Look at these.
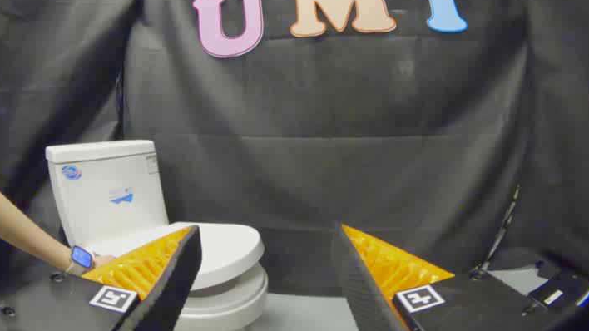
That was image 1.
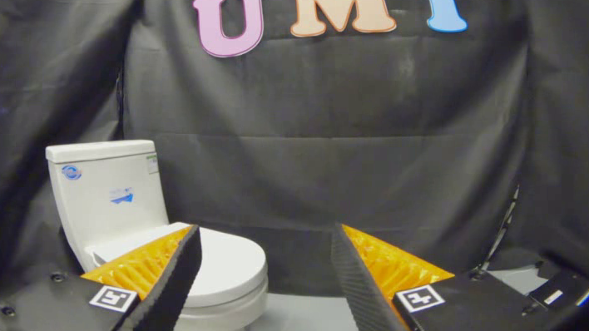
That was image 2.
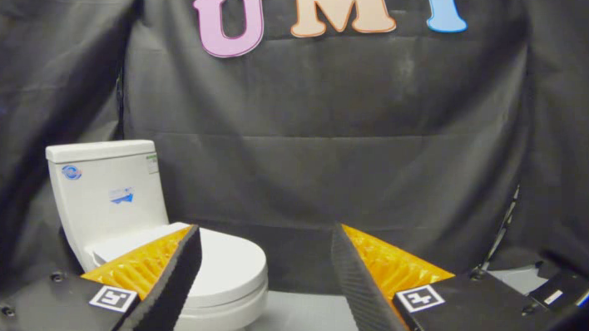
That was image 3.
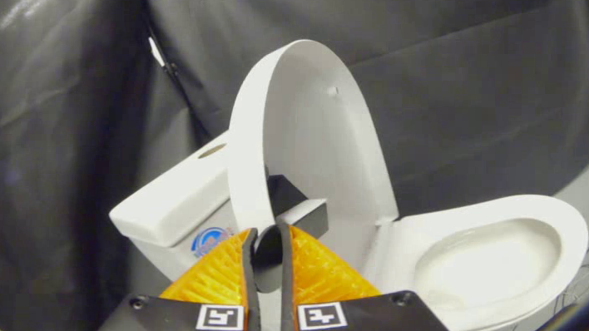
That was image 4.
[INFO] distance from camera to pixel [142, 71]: 52.9 centimeters
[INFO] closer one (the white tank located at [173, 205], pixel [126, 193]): The white tank located at [173, 205]
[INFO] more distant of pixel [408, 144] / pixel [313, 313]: Pixel [408, 144]
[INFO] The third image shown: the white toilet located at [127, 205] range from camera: 70.3 centimeters
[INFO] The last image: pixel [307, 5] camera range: 51.9 centimeters
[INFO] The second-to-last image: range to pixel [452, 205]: 77.4 centimeters
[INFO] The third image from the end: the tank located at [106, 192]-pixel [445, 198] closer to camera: The tank located at [106, 192]
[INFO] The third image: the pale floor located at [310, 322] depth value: 75.8 centimeters
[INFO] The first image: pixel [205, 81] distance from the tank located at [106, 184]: 52.0 centimeters
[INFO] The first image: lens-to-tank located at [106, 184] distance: 62.8 centimeters
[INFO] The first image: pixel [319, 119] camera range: 81.5 centimeters
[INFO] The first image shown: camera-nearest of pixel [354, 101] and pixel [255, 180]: Pixel [354, 101]
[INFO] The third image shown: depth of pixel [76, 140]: 77.5 centimeters
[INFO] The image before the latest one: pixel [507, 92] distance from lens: 66.1 centimeters
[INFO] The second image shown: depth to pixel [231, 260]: 58.1 centimeters
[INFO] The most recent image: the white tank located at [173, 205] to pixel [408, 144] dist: 59.1 centimeters
